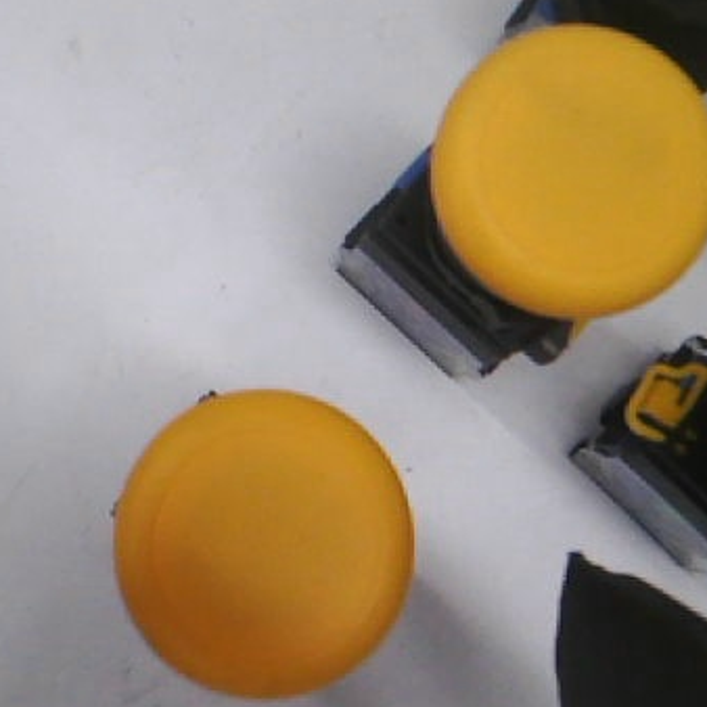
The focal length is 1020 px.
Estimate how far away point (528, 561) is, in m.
0.204
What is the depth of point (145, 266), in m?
0.204
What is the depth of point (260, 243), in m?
0.206
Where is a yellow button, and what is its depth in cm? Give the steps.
Pixel: (266, 517)
Endpoints: (264, 392), (264, 695)
Apparent span = 695 - 392 = 303 px
Actual span ≈ 3.8 cm
Depth = focal length * actual span / apparent span = 1020 * 3.8 / 303 = 12.8 cm
